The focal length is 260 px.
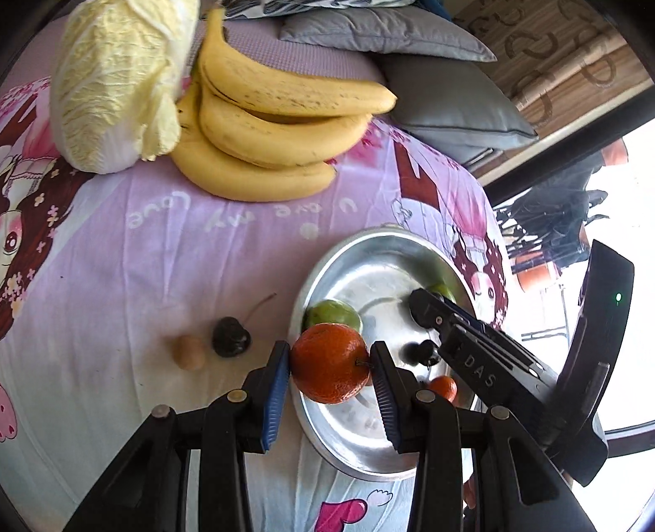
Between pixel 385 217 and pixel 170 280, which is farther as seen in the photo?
pixel 385 217

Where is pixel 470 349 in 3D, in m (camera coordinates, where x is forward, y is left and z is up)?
(0.105, -0.069, -0.039)

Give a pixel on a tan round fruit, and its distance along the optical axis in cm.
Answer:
(188, 351), 14.4 cm

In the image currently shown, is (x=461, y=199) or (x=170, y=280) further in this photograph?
(x=461, y=199)

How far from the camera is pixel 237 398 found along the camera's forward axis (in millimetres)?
75

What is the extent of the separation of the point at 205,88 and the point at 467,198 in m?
0.432

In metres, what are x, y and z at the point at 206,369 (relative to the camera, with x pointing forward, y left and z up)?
(0.158, 0.088, -0.073)

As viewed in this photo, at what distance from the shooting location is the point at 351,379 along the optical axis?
0.356 ft

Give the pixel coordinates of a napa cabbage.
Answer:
(116, 79)

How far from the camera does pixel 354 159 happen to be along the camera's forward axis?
0.300 metres

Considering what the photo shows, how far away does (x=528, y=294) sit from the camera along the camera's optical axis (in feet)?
5.052

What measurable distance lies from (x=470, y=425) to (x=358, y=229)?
0.694 ft

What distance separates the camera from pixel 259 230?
0.698ft

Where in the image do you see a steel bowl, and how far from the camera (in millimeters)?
(370, 255), 244 millimeters

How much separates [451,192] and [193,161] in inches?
15.12

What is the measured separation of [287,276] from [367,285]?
0.081 metres

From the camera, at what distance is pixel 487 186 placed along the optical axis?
81.6 cm

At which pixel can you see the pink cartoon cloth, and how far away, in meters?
[119, 255], 0.148 meters

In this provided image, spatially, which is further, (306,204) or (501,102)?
(501,102)

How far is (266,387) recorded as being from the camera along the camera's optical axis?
0.273 ft

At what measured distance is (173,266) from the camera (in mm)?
169

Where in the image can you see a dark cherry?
(230, 336)
